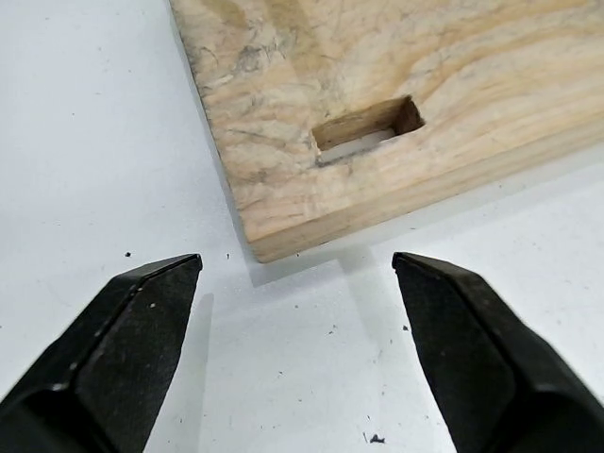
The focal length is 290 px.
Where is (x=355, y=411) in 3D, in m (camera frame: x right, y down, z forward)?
(0.019, 0.058, 0.099)

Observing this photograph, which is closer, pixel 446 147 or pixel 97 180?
pixel 446 147

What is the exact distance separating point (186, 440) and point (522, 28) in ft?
0.64

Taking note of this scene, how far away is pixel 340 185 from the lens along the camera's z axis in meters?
0.09

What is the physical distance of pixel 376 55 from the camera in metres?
0.10

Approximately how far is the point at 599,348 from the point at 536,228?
0.156ft

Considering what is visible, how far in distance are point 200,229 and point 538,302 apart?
0.440 ft

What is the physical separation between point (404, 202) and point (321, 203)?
3.4cm

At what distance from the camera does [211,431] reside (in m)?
0.10

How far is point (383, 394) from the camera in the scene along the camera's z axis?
3.94 inches

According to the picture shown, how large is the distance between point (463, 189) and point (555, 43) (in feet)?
0.20

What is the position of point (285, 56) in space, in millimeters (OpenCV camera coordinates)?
(-5, -69, 106)

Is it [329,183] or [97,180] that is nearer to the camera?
[329,183]

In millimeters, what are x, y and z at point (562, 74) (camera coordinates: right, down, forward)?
(94, -61, 101)

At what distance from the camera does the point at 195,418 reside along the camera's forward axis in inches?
4.02

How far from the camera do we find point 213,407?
103 millimetres

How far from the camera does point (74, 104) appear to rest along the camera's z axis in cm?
14.0

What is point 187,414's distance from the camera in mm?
103

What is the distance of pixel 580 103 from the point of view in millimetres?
98

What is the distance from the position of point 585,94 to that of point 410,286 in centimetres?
9.5
